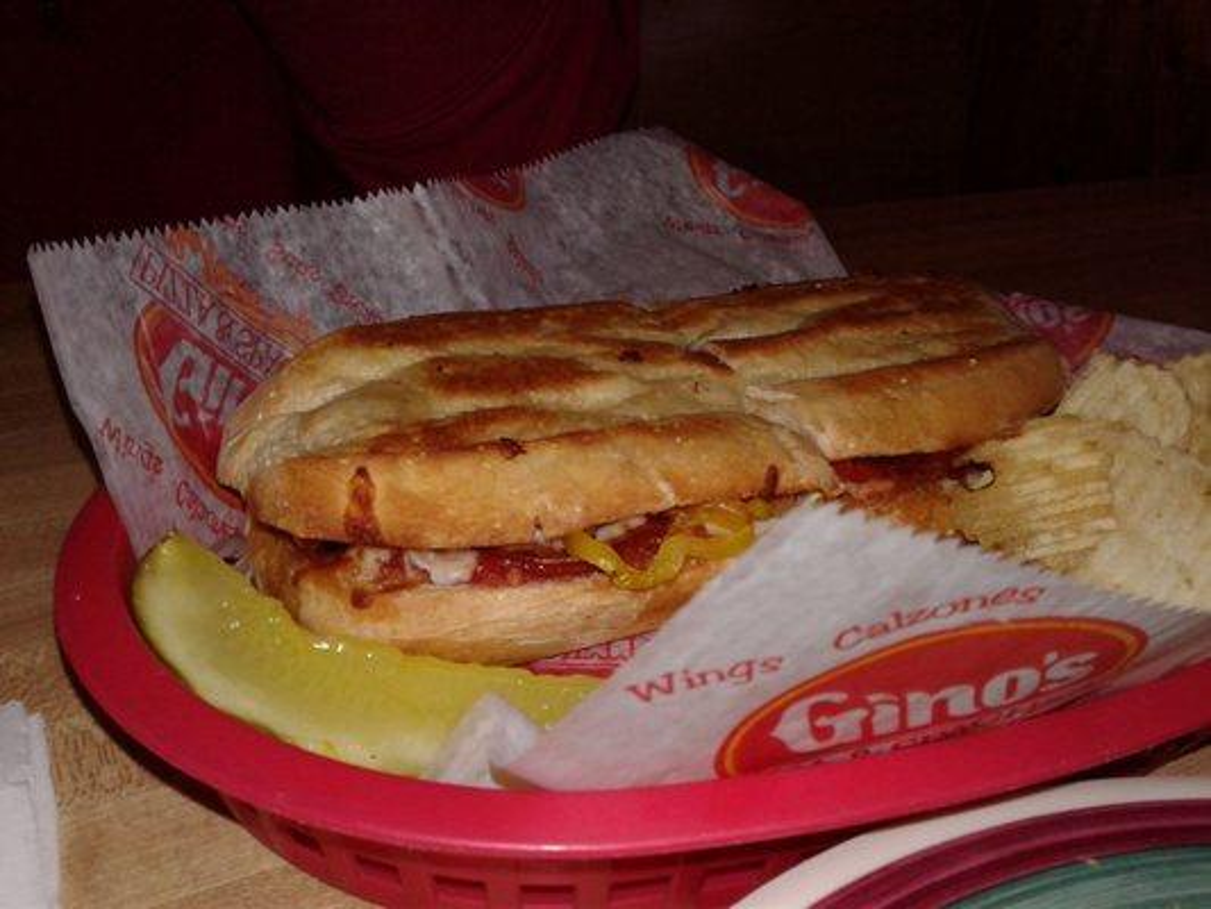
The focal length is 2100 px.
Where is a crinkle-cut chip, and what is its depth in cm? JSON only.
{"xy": [1041, 494], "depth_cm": 45.5}
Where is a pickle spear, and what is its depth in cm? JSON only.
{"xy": [319, 666], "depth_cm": 42.3}
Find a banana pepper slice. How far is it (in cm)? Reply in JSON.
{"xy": [675, 544], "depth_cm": 45.3}
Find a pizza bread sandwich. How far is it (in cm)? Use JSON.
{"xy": [607, 448], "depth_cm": 45.1}
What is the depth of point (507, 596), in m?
0.45
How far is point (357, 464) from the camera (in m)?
0.44
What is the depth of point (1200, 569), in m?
0.41
